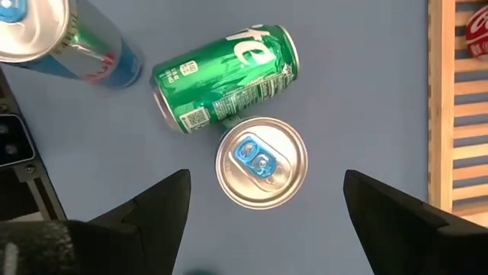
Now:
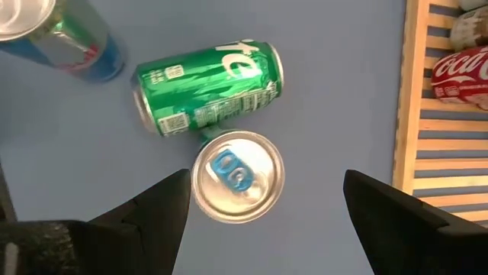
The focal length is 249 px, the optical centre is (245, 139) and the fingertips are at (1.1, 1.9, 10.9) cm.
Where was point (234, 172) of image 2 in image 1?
[257, 159]
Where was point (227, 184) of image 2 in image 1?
[251, 171]
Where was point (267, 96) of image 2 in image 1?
[283, 80]
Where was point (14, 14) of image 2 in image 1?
[35, 33]
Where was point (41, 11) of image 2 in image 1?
[58, 28]
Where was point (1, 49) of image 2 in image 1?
[29, 68]
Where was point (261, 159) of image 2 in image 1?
[282, 143]
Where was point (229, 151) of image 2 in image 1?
[250, 139]
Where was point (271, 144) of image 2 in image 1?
[290, 128]
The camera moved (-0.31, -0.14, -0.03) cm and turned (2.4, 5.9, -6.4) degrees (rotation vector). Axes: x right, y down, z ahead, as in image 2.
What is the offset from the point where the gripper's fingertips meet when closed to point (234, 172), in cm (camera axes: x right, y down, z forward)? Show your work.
In image 1: (257, 159)
Lens distortion: small
With the camera's turn undone = (257, 159) rotated by (-2.4, -5.9, 6.4) degrees = (228, 169)
Parallax in x = 228 − 234 = -6 px, too small to triangulate
Estimated depth ≈ 12.5 cm
Right of the camera = (x − centre x) × depth ÷ focal length = (234 − 245) × 12.5 ÷ 249 = -0.6 cm
Down from the camera = (y − centre y) × depth ÷ focal length = (172 − 139) × 12.5 ÷ 249 = 1.7 cm
Offset = (right, down, depth) − fingertips = (-0.6, 1.7, 12.5) − (1.1, 1.9, 10.9) = (-1.7, -0.2, 1.6) cm
Between the fingers? no
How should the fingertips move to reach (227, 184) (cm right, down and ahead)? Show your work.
In image 1: (251, 171)
Lens distortion: small
With the camera's turn undone = (251, 171) rotated by (-2.4, -5.9, 6.4) degrees = (221, 181)
Parallax in x = 221 − 227 = -6 px, too small to triangulate
Estimated depth ≈ 12.4 cm
Right of the camera = (x − centre x) × depth ÷ focal length = (227 − 245) × 12.4 ÷ 249 = -0.9 cm
Down from the camera = (y − centre y) × depth ÷ focal length = (184 − 139) × 12.4 ÷ 249 = 2.2 cm
Offset = (right, down, depth) − fingertips = (-0.9, 2.2, 12.4) − (1.1, 1.9, 10.9) = (-2.0, 0.3, 1.5) cm
Between the fingers? maybe
